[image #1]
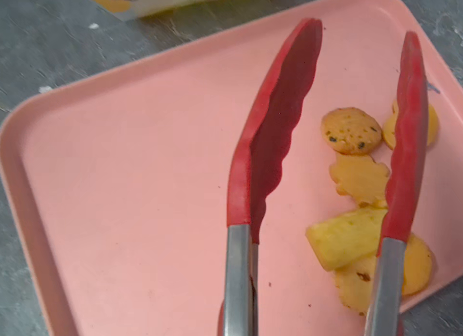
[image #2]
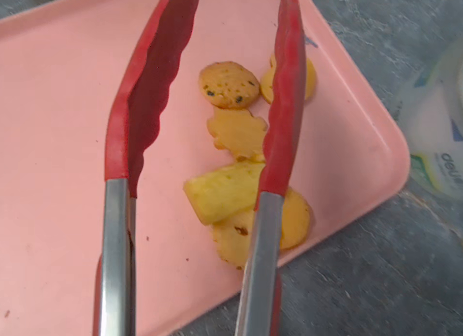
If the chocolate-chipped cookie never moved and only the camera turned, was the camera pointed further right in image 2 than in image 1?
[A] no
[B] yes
[B]
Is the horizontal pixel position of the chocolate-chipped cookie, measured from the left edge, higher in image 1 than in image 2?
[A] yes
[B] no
[A]
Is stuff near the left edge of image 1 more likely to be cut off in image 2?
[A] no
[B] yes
[B]
